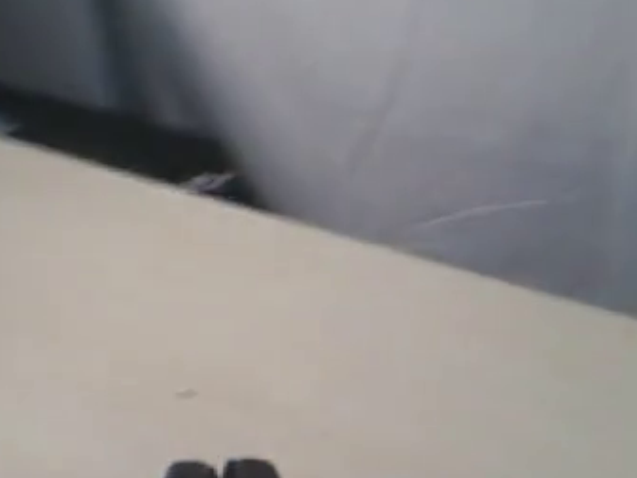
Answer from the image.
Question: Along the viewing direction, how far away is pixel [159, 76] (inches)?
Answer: Roughly 44 in.

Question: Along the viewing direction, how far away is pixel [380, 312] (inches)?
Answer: Roughly 25 in.

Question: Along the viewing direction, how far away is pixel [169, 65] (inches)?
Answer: Roughly 42 in.

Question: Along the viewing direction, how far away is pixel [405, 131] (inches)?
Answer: Roughly 34 in.

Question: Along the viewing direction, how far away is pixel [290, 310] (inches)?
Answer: Roughly 25 in.

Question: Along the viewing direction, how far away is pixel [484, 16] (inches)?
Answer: Roughly 29 in.

